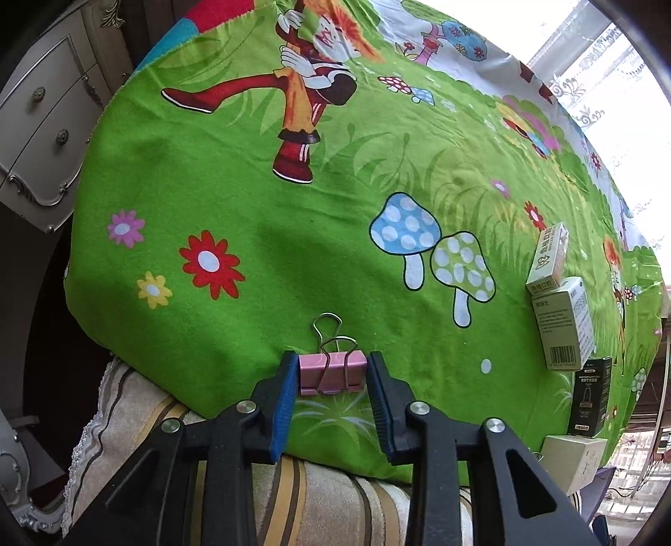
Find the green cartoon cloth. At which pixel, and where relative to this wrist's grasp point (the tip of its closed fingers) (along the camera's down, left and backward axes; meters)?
[252, 188], offset (-0.093, 0.045, -0.006)

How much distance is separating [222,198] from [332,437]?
0.460ft

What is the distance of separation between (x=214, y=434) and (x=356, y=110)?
8.99 inches

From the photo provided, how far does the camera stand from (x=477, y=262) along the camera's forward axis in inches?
6.41

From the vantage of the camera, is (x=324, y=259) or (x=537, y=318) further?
(x=537, y=318)

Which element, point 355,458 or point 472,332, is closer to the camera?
point 355,458

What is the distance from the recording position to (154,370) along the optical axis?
106mm

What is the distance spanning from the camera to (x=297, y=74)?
0.159m

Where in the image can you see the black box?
[590, 394]

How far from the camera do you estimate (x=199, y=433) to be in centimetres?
6.4

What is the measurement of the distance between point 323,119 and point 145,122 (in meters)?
0.128

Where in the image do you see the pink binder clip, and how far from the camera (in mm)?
[331, 373], 115 mm

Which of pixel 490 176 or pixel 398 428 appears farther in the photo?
pixel 490 176

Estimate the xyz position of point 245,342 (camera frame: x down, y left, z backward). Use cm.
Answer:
(2.5, 4.1, -11.9)

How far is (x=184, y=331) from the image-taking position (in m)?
0.104

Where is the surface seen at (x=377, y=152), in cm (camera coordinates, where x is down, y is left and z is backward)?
(-10.0, -3.4, -16.7)

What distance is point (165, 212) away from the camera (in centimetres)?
10.4

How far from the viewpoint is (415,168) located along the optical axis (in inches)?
6.73

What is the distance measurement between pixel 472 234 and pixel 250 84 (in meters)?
0.196

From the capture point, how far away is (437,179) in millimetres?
173
